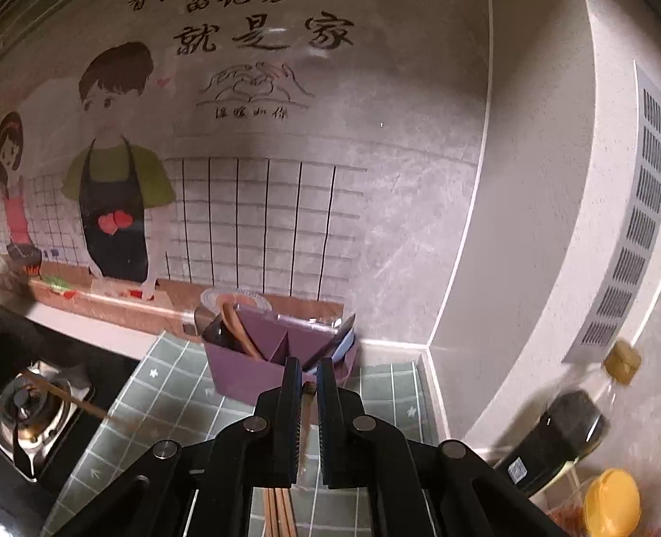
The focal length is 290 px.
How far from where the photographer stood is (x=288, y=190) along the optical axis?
0.356 metres

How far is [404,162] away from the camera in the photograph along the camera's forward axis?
33.3 centimetres

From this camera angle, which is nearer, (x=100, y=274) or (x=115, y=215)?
(x=115, y=215)

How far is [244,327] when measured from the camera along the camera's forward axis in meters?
0.395

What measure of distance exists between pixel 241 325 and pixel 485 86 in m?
0.459

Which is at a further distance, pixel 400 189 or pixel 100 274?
pixel 100 274

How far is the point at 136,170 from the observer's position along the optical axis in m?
0.346

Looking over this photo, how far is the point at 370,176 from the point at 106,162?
39.6 cm

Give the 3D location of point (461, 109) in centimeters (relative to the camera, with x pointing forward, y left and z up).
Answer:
(29.7, -16.2, 19.6)

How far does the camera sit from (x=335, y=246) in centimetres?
38.6

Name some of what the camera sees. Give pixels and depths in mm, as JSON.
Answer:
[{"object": "purple caddy", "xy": [259, 371], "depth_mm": 325}]

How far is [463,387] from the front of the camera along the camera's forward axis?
29.9 centimetres

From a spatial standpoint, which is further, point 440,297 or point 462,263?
point 440,297

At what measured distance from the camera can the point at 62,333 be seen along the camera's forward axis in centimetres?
39.5

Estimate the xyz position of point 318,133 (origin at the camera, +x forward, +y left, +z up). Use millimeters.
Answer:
(324, 12, 161)

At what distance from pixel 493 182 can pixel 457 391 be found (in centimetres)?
25.1

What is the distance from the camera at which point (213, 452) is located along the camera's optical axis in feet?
0.196

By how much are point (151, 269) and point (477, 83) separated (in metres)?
0.547
